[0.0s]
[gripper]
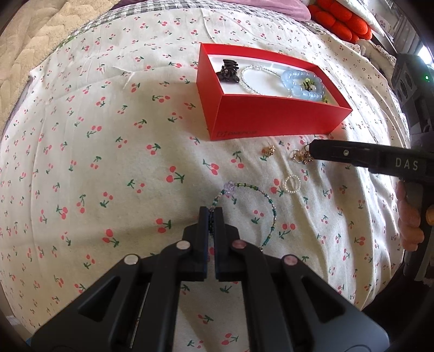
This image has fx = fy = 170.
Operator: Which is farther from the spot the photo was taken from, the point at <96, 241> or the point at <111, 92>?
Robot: The point at <111, 92>
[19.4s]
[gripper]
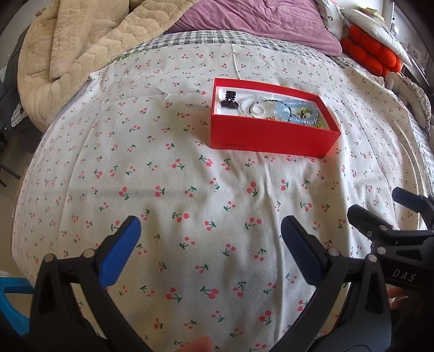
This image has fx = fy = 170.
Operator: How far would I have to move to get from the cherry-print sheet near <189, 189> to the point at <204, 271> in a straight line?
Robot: 9.1 cm
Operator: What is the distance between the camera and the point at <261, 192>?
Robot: 19.2 cm
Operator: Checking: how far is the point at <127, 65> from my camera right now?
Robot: 33.7 cm
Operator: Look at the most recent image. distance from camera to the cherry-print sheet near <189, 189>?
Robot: 18.7 cm
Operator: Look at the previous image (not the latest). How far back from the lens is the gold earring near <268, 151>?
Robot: 16.1 cm
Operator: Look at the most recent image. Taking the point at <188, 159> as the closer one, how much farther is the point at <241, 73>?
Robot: 11.6 cm
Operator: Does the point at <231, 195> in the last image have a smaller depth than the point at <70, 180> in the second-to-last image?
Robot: No
